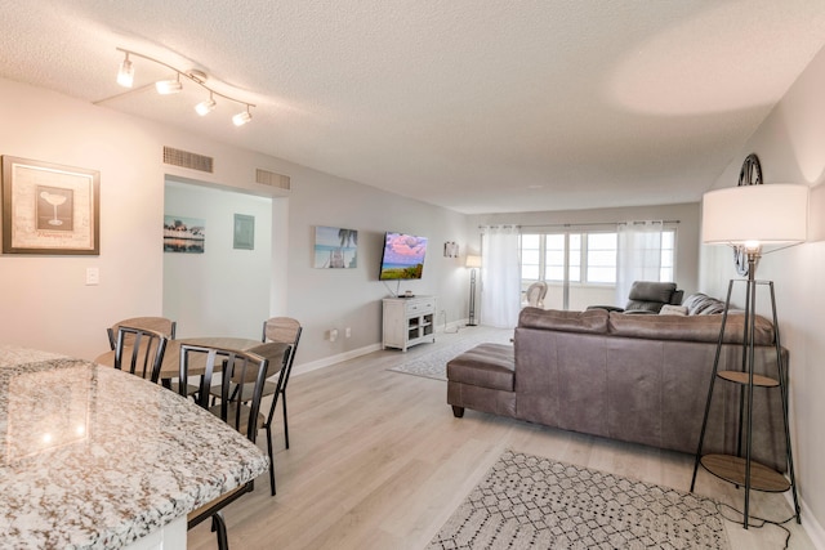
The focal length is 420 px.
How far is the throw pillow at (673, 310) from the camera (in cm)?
462.1
